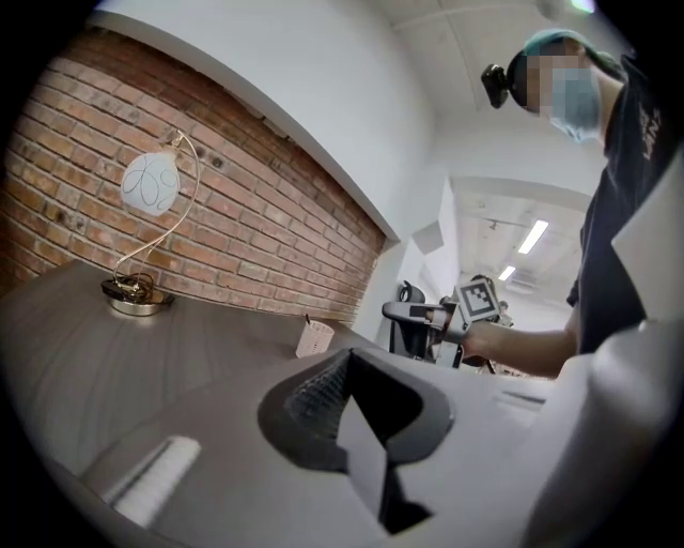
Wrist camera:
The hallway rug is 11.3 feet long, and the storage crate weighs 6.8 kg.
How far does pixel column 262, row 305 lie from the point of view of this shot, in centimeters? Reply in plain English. Pixel column 262, row 305 has a depth from the camera of 62.0 centimeters.
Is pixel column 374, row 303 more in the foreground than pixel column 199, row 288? no
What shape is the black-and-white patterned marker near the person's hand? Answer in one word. Square
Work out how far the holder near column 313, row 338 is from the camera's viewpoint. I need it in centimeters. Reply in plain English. The camera is separated from the holder near column 313, row 338 by 41.4 centimeters.
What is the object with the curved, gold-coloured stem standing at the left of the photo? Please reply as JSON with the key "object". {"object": "lamp"}
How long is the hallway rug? The hallway rug is 11.3 feet long.
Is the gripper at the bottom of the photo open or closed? It looks open
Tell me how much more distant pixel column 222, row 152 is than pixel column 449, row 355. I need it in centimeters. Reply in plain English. Subtracting the depth of pixel column 449, row 355 from that of pixel column 222, row 152 gives 17.6 centimeters.
